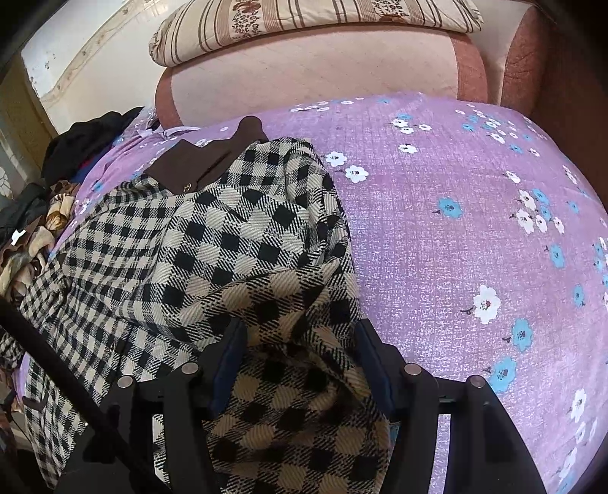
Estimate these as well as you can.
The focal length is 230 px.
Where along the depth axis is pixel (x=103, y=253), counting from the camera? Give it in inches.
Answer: 8.5 inches.
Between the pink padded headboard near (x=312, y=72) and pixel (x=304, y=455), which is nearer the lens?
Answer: Pixel (x=304, y=455).
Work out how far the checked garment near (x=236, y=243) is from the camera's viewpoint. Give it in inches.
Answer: 5.9 inches.
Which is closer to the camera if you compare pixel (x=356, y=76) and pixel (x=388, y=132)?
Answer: Pixel (x=388, y=132).
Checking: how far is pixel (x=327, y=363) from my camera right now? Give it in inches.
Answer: 4.0 inches.
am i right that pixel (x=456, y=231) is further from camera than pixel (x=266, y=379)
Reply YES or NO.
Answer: YES.
